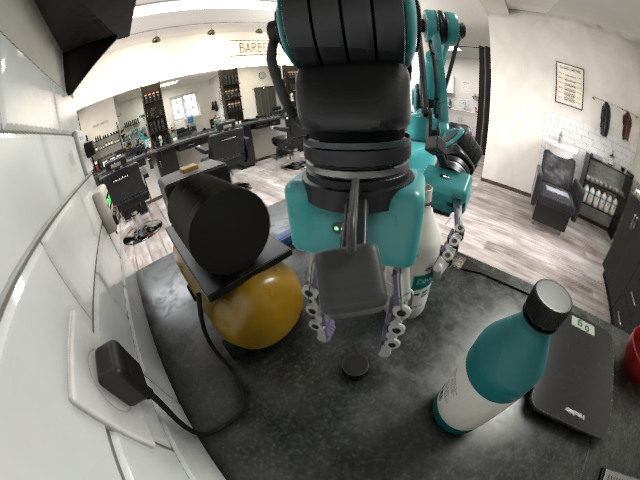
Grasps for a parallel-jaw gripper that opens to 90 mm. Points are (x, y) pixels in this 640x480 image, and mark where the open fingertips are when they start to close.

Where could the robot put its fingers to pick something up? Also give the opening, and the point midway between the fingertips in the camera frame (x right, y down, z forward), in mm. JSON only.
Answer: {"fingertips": [[505, 291], [556, 369]], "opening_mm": 77, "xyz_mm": [149, 62, 120]}

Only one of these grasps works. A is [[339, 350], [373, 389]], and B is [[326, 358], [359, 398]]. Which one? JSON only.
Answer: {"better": "A", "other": "slips"}

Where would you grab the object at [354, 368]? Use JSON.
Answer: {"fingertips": [[334, 368], [376, 370]]}

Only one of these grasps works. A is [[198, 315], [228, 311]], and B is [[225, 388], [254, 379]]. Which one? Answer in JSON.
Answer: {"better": "B", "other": "off_balance"}

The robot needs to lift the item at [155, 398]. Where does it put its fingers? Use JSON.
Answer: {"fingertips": [[230, 391], [254, 393]]}

